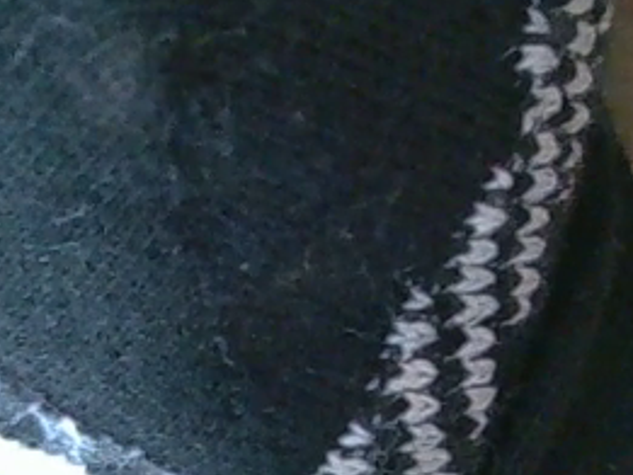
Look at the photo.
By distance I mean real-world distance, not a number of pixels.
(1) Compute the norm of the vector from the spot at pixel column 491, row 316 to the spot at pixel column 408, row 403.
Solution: roughly 0.3 in
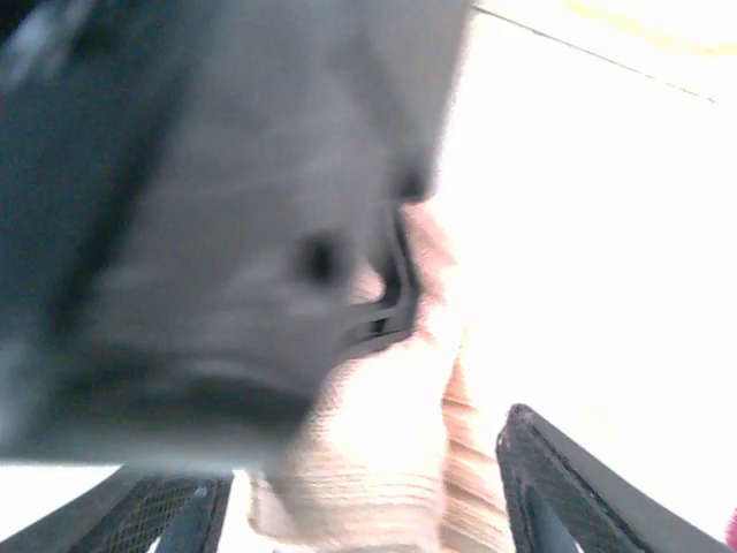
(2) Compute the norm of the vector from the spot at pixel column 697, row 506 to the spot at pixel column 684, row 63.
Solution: roughly 5.4 in
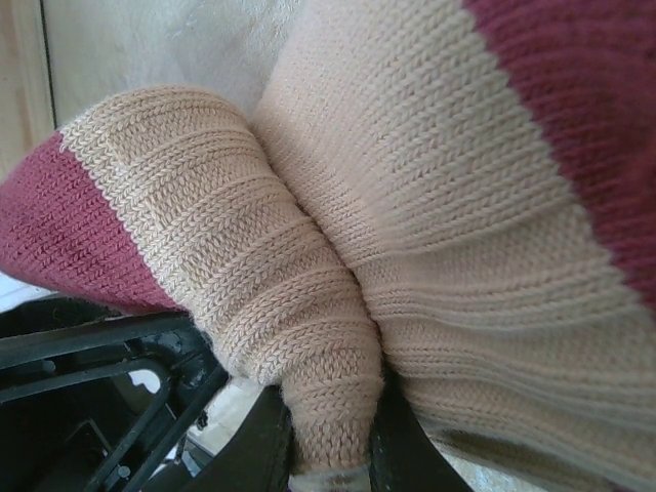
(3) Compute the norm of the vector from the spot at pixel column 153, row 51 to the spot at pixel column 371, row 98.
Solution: roughly 3.6 in
